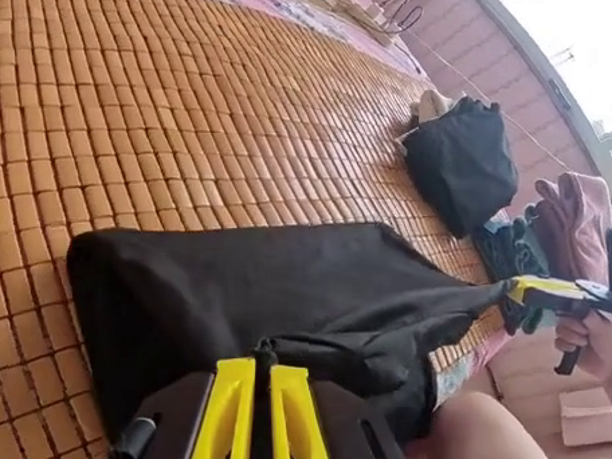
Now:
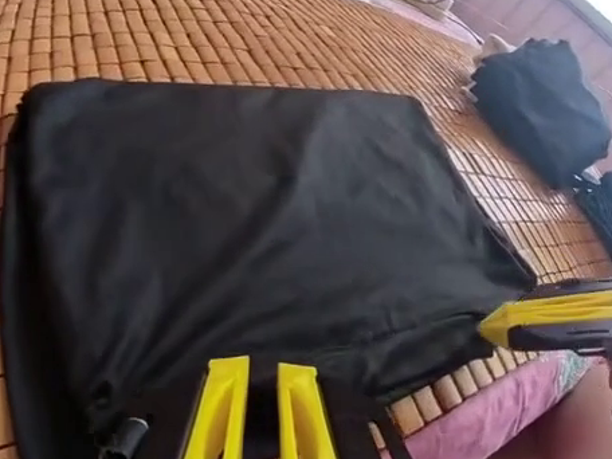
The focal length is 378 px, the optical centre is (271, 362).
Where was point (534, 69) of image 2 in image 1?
[462, 135]
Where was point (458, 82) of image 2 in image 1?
[393, 132]
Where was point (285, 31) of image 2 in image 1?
[259, 86]
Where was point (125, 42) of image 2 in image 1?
[127, 99]
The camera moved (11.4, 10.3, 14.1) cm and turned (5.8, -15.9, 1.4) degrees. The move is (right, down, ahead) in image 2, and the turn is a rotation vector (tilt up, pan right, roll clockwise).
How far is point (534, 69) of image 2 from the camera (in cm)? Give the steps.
Same point in image 1: (462, 135)
Lens distortion: too large to triangulate
Depth by eye ~ 52.0 cm
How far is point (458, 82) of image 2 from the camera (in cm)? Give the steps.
Same point in image 1: (393, 132)
Lens distortion: too large to triangulate
Depth by eye ~ 67.1 cm
